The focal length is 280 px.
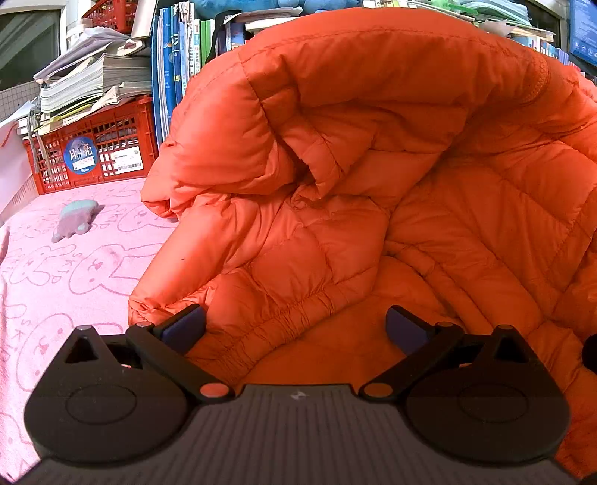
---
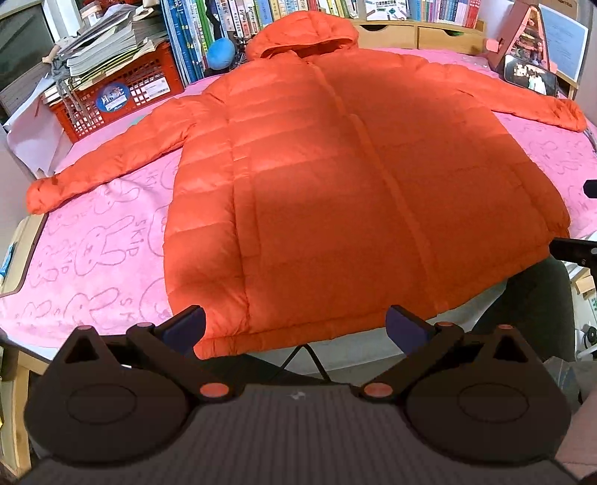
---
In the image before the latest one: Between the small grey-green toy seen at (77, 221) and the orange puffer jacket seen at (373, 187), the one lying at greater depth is the small grey-green toy.
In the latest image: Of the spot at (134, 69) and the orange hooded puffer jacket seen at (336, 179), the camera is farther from the spot at (134, 69).
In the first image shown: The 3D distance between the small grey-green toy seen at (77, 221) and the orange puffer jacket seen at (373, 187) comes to thirty-five centimetres.
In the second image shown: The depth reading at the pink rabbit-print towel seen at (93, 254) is twenty-eight centimetres.
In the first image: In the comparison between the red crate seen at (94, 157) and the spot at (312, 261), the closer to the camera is the spot at (312, 261).
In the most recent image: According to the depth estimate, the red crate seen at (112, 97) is fifty-one centimetres from the camera.
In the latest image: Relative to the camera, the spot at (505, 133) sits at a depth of twenty-eight centimetres.
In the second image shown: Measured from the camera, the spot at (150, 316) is twenty-three centimetres away.
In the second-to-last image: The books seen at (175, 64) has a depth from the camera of thirty-four centimetres.
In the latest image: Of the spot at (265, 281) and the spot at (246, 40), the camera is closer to the spot at (265, 281).
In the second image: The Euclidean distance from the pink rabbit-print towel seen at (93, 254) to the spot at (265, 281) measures twenty-four centimetres.
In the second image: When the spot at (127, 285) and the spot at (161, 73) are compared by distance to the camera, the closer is the spot at (127, 285).
